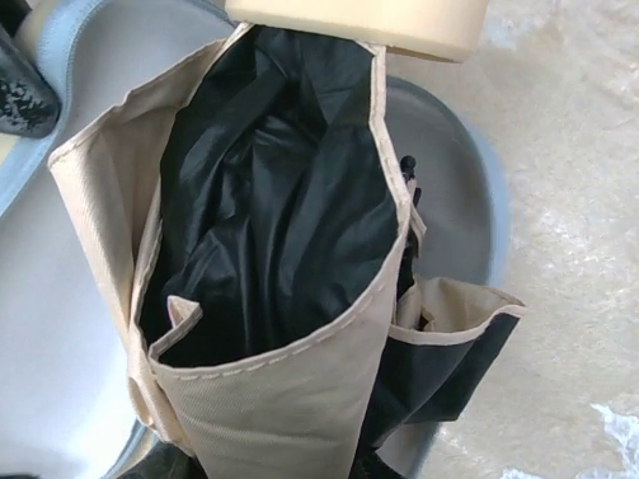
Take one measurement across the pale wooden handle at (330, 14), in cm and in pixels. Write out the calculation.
Real size: about 4.9 cm
Opposite edges: (229, 14), (484, 14)
Size in the image = 484 - 229 = 255 px
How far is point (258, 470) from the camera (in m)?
0.09
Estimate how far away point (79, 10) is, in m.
0.13
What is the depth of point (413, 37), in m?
0.09
